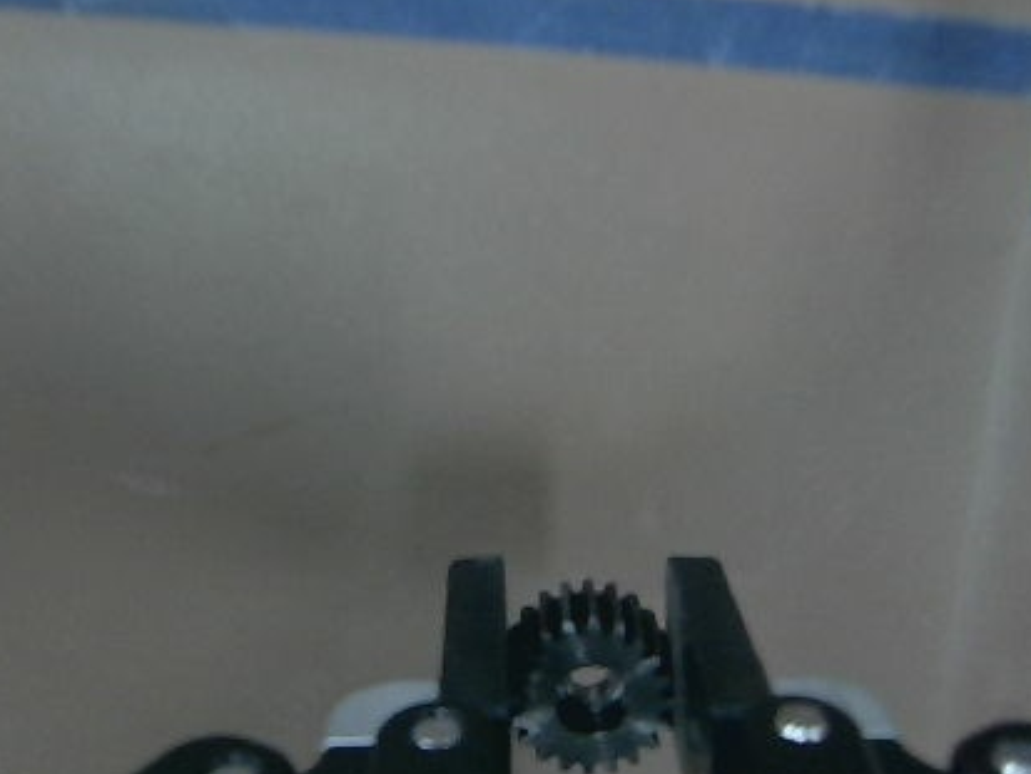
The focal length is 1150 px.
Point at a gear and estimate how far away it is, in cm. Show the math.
Position in the image: (591, 648)
Edge pixels: (525, 678), (667, 674)
Span in the image = √((667 − 525)² + (678 − 674)²) = 142 px
Real span ≈ 1.6 cm
Depth = focal length × real span ÷ span in the image = 1150 × 1.6 ÷ 142 = 13.0 cm
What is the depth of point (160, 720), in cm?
18.0
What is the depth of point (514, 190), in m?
0.166
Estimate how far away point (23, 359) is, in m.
0.171
